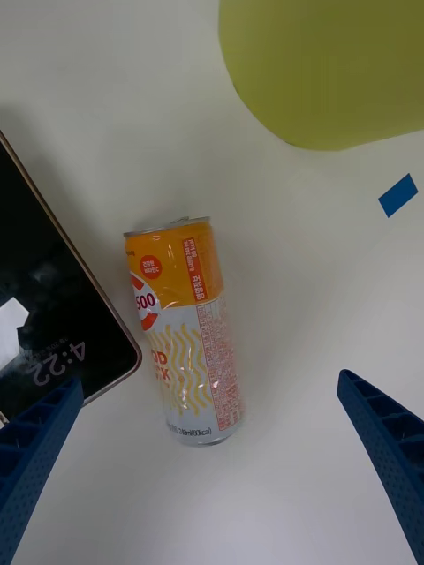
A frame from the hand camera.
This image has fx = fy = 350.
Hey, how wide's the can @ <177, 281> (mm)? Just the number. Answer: 46
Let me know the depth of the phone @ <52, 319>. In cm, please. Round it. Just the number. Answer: 18
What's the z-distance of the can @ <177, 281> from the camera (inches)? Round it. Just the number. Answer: 7
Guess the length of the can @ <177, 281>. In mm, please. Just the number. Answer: 129
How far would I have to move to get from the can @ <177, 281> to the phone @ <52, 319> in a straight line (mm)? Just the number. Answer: 69
